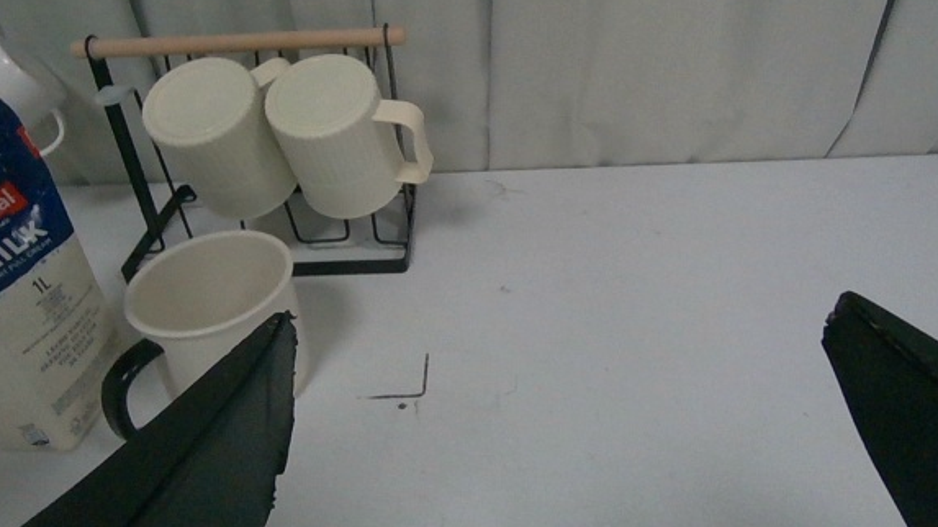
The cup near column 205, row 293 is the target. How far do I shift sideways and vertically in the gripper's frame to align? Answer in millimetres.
To line the gripper up with the cup near column 205, row 293 in its own frame, it should move 189 mm to the left and 212 mm down.
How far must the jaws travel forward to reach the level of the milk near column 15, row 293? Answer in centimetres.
18.5 cm ahead.
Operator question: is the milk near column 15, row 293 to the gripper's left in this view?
yes
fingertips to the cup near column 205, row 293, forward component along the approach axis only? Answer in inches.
About 9.8 in along the axis.
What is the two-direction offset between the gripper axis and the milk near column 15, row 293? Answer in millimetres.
Move the gripper 255 mm to the left and 157 mm down.
